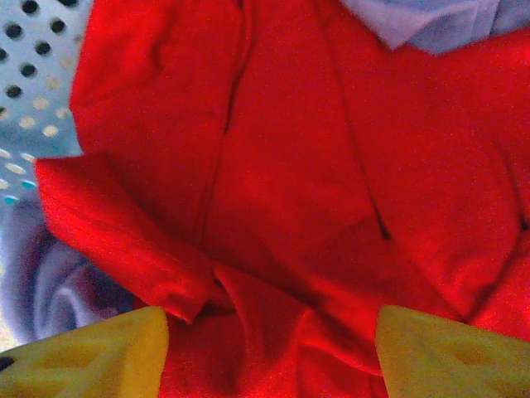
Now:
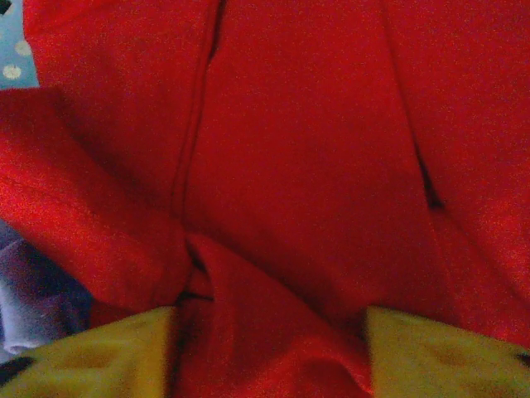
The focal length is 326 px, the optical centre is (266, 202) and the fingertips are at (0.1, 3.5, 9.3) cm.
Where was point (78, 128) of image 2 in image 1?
[125, 182]
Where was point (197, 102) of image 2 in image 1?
[214, 166]
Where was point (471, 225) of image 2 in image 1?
[408, 249]
